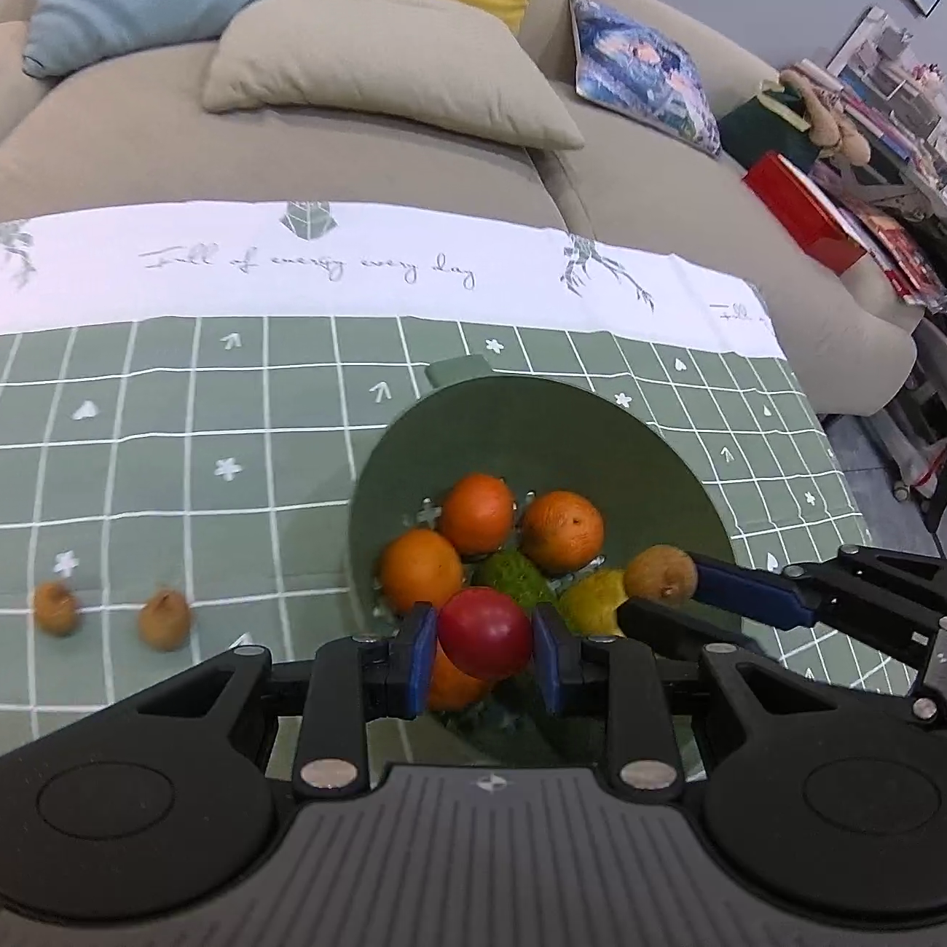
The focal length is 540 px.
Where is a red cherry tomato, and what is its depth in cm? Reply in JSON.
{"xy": [486, 632], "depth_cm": 13.7}
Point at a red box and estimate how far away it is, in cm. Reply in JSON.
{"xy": [773, 179], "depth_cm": 81.8}
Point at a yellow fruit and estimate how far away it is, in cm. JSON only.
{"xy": [660, 573], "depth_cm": 18.1}
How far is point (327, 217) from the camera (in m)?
0.409
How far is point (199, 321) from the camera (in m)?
0.315
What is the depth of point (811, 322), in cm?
77.5
